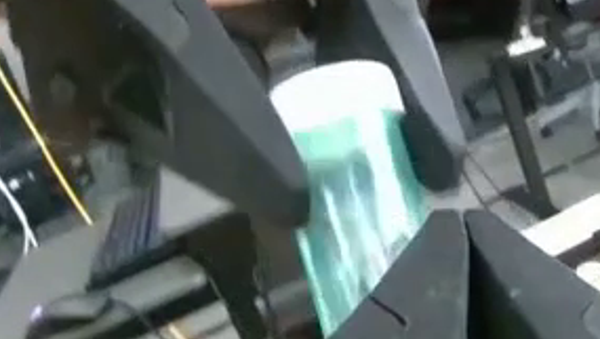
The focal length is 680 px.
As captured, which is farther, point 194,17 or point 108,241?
point 108,241

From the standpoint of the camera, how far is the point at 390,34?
0.140 m

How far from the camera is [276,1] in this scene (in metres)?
0.166

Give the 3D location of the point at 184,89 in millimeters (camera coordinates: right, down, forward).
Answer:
(-20, -15, 126)

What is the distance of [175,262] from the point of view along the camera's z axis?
1092 mm

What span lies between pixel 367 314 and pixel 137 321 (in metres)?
0.960

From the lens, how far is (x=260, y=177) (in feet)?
0.395

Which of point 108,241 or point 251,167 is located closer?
point 251,167

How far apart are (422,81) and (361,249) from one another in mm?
36

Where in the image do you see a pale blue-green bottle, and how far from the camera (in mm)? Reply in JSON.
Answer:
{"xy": [354, 192], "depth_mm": 121}

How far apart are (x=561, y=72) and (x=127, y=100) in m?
3.825

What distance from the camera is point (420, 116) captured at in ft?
0.416

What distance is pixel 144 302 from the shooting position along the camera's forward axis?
3.283 ft

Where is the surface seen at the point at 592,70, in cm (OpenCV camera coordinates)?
(164.3, -55.3, 362.6)

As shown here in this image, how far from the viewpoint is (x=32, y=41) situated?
0.145 meters

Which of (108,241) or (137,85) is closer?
(137,85)

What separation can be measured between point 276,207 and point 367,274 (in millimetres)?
20

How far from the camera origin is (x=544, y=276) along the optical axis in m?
0.077
